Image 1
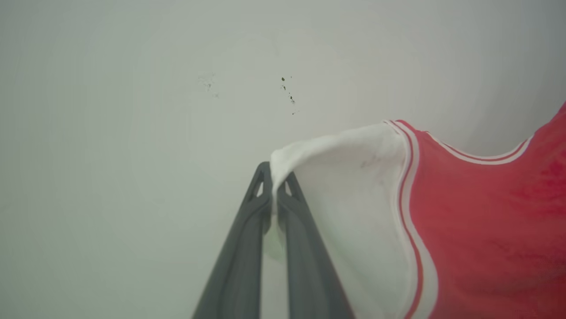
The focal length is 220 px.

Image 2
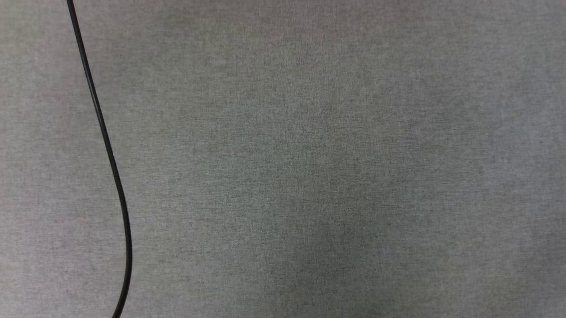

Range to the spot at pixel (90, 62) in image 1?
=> 29.8cm
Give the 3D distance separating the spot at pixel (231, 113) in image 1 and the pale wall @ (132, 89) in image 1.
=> 14.5cm
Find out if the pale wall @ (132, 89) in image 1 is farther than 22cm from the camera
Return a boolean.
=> true
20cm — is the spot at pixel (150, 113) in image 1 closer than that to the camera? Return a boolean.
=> false
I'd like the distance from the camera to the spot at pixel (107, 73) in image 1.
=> 30.3cm
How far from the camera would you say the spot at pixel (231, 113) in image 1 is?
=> 35.3cm
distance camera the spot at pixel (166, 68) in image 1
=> 31.7cm
